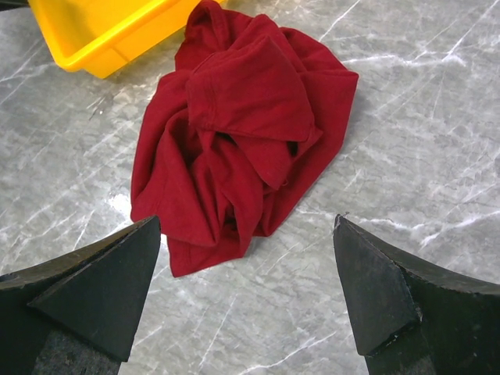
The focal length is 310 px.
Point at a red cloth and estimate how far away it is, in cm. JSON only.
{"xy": [244, 126], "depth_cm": 26.7}
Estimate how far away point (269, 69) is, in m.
0.244
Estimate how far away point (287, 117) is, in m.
0.263
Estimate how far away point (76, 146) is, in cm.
39.7
